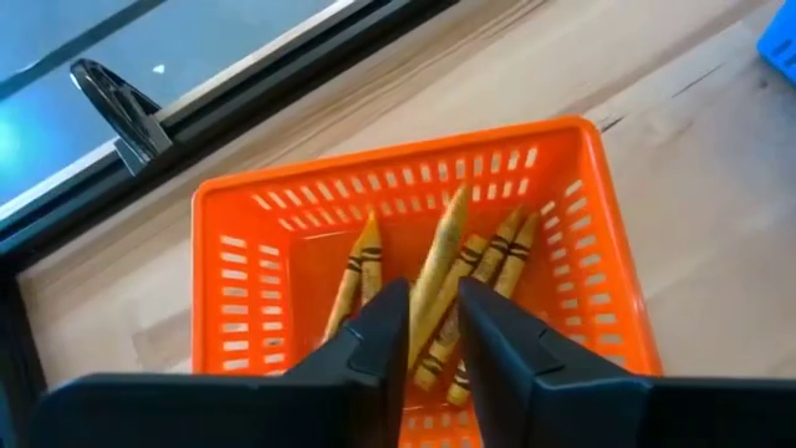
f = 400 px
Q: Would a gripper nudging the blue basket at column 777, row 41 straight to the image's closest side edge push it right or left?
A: right
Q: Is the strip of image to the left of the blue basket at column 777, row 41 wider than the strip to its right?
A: yes
